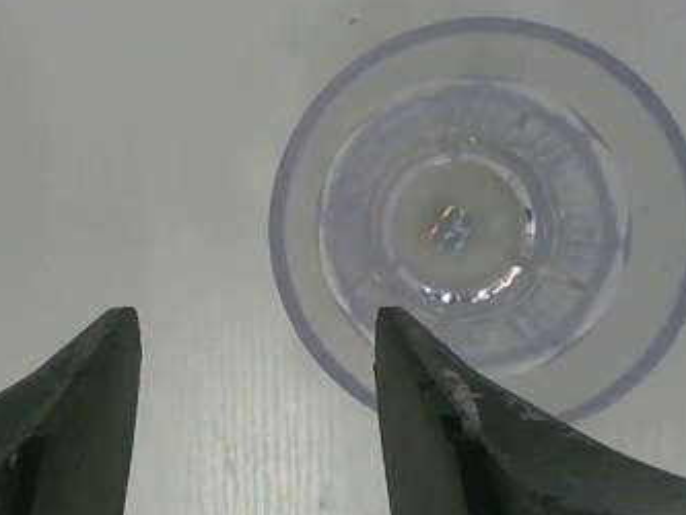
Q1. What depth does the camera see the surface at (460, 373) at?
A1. 111 mm.

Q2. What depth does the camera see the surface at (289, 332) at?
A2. 252 mm.

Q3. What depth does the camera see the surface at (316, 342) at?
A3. 251 mm.

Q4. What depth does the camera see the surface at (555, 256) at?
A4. 244 mm.

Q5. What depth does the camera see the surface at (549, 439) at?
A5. 90 mm.

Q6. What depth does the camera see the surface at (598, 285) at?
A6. 243 mm.

